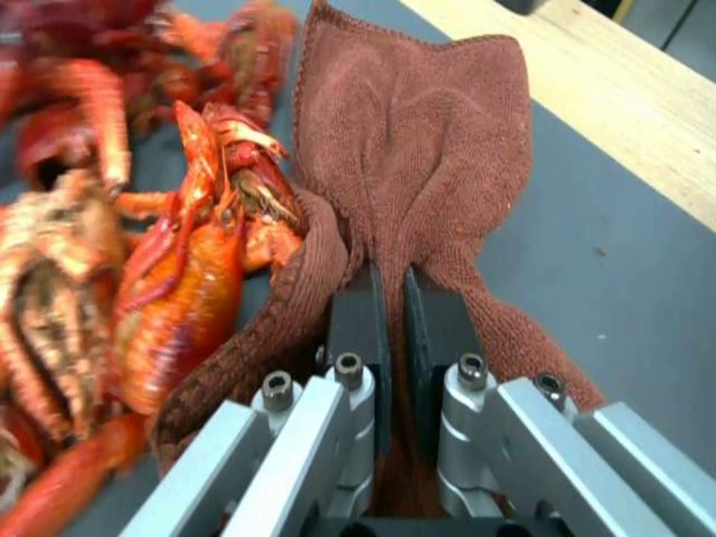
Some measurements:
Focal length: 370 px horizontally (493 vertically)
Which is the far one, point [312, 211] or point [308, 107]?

Farther: point [308, 107]

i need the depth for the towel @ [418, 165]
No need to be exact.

About 15 cm.

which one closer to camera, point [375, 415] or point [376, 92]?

Pretty sure it's point [375, 415].

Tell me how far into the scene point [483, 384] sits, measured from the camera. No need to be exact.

Roughly 9 cm.

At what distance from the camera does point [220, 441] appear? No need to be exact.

Looks like 7 cm.

